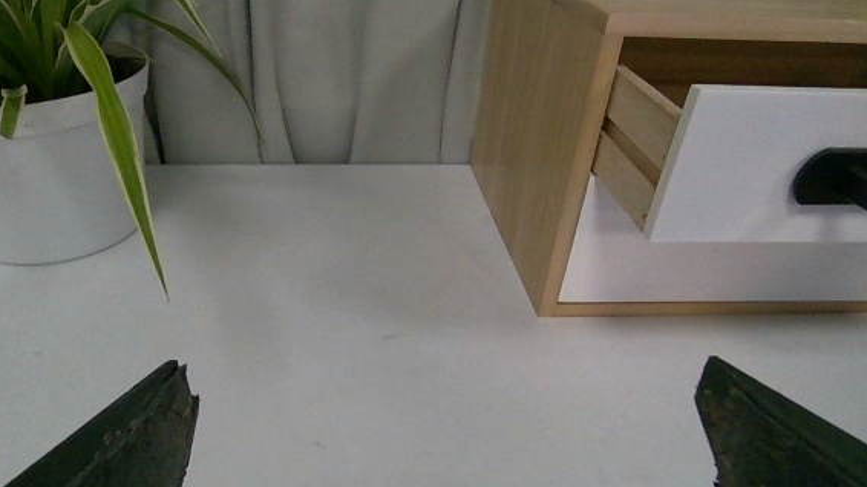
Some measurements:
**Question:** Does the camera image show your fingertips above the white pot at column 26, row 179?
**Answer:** no

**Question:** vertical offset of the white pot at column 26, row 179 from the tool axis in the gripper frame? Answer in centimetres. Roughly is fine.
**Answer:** down: 9 centimeters

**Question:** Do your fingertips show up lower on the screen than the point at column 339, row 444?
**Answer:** no

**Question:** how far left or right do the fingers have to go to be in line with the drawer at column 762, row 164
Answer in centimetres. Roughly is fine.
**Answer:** right: 17 centimeters

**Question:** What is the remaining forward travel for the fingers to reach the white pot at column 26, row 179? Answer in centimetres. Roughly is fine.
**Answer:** roughly 32 centimeters

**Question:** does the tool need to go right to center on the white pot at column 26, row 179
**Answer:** no

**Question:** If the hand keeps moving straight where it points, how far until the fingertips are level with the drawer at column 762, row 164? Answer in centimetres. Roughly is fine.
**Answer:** roughly 19 centimeters

